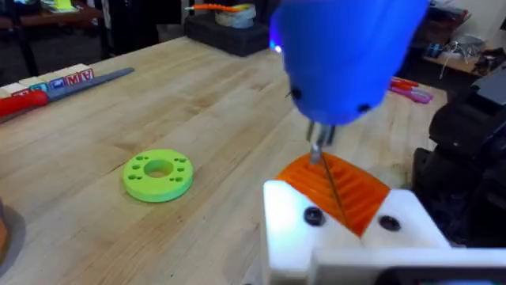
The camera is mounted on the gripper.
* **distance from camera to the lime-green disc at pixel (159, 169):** 401 mm
